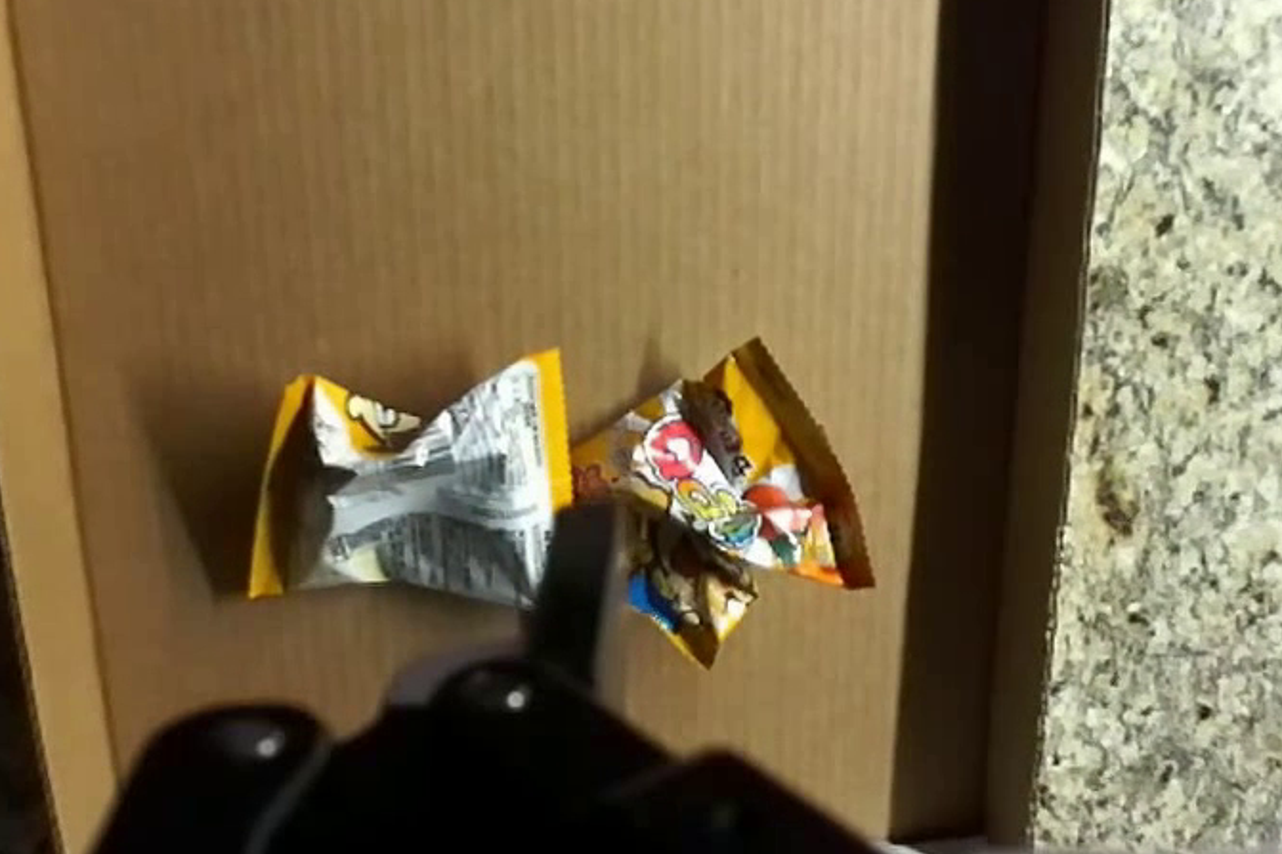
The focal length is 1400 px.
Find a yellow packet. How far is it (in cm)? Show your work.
Location: (407, 497)
Edge pixels: (264, 469), (569, 478)
Size in the image = sqrt((569 - 264)**2 + (478 - 469)**2) = 305 px
Physical size ~ 9.7 cm
Depth = focal length * physical size / size in the image = 1400 * 9.7 / 305 = 44.5 cm
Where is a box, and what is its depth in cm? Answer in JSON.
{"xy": [491, 44], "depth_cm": 42.9}
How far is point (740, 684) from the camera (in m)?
0.51
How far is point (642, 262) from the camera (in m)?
0.46
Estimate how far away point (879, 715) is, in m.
0.52
